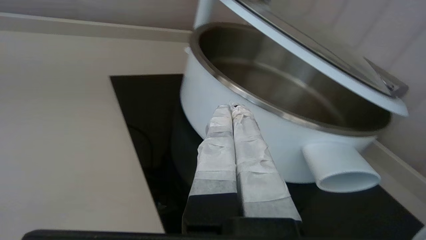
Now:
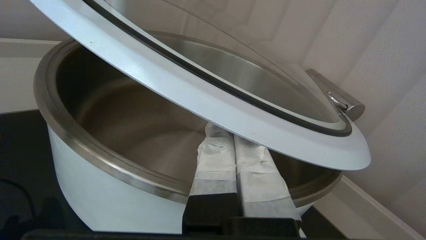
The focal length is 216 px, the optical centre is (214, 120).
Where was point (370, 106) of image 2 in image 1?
[414, 89]
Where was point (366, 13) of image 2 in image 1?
out of view
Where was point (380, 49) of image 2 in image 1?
out of view
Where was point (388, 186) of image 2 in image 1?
[423, 155]
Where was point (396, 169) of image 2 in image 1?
out of view
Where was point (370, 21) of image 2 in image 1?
out of view
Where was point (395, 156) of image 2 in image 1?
out of view
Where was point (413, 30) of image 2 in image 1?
out of view
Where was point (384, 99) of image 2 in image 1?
out of view
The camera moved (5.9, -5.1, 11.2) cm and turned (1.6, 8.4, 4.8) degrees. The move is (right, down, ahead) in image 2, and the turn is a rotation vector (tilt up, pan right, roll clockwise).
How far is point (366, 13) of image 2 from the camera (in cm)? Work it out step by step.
Same point in image 1: out of view, so can't triangulate
Estimated depth ≈ 29.1 cm
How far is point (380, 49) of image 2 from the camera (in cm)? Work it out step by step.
Same point in image 1: out of view, so can't triangulate
Estimated depth ≈ 28.5 cm
